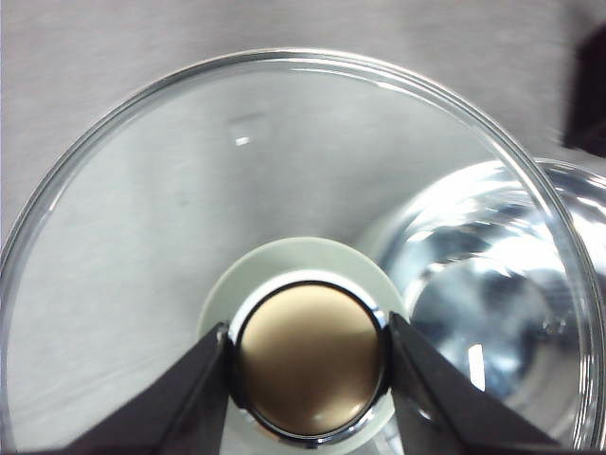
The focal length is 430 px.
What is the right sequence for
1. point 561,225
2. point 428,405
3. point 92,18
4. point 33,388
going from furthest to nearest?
point 92,18 → point 33,388 → point 561,225 → point 428,405

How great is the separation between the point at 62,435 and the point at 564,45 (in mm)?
625

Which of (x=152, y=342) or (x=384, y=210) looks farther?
(x=384, y=210)

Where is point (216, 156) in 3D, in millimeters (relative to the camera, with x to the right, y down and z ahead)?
(-97, -69, 424)

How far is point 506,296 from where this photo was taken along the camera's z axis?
1.193 feet

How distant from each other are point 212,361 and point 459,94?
1.409 feet

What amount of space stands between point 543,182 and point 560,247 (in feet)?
0.092

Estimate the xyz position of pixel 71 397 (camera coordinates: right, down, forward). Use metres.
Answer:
(-0.209, 0.147, 0.371)

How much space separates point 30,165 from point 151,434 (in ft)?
1.390

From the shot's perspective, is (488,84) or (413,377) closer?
(413,377)

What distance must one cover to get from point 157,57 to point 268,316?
410 mm

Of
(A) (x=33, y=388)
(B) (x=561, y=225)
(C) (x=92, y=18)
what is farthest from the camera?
(C) (x=92, y=18)

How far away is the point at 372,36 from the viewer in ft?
1.511

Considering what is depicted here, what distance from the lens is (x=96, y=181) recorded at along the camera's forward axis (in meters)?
0.411

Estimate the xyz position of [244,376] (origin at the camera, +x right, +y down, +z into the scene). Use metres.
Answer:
(-0.018, 0.039, 0.111)

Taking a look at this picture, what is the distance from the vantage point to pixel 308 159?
1.410ft

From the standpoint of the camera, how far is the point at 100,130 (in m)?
0.169

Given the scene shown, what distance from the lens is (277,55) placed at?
180 mm

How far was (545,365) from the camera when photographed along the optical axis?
0.352 metres

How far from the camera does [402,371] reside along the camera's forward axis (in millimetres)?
105

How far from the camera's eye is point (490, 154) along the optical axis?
7.32 inches

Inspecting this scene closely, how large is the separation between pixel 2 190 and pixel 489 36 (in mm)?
515

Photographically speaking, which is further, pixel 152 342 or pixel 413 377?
pixel 152 342
